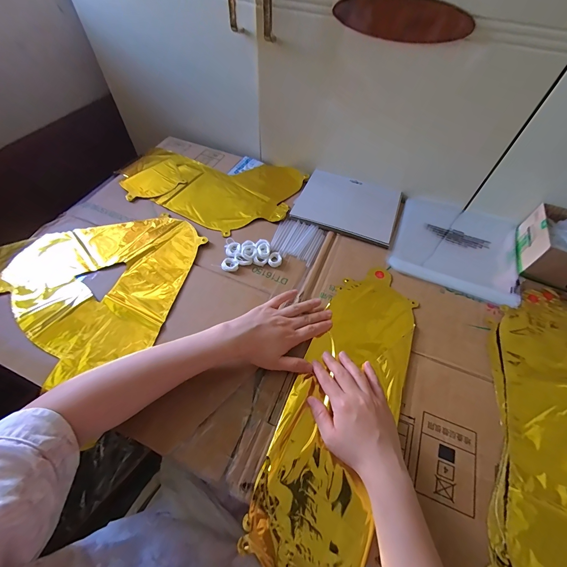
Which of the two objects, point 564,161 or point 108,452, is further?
point 108,452

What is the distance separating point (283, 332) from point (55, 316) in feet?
1.11

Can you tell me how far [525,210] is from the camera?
55.9 cm

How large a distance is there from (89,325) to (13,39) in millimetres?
930

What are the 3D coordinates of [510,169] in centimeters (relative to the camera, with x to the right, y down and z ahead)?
(43.6, -21.8, 54.3)

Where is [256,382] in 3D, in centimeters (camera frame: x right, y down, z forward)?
(-3.7, 13.4, 38.1)

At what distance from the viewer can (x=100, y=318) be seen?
41.8 cm

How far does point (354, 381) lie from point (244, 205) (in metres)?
0.39

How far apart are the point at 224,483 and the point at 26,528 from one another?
17.4 centimetres

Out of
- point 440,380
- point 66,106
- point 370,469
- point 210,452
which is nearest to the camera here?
point 370,469

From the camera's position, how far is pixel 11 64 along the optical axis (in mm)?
826

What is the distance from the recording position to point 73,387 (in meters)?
0.30

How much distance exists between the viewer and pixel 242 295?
1.500 feet

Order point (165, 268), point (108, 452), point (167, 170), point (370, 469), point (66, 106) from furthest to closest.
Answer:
point (66, 106) → point (108, 452) → point (167, 170) → point (165, 268) → point (370, 469)

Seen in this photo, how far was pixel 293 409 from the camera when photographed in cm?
35.9

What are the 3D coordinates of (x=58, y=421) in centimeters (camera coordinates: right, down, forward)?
(-21.8, 13.4, 27.4)

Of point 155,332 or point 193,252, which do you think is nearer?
point 155,332

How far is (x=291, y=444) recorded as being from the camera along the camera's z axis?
0.34m

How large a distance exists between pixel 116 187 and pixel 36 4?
65.1cm

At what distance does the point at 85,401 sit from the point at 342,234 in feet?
1.50

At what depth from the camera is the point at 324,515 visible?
12.01 inches

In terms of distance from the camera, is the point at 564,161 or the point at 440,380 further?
the point at 564,161

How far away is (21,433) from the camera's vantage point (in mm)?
251
